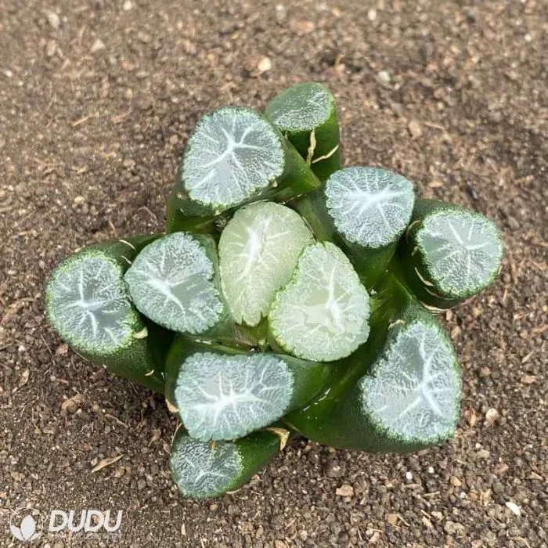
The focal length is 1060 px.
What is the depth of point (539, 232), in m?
0.187
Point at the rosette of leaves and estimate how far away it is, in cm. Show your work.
Location: (283, 298)
Opposite edges: (52, 320), (496, 273)
Size in pixels = √((496 − 52)² + (320 − 273)²) = 446 px
Physical size ≈ 5.8 cm
Distance = focal length × physical size ÷ size in pixels = 1060 × 5.8 ÷ 446 = 13.8 cm
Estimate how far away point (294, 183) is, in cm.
14.4
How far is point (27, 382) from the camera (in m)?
0.168
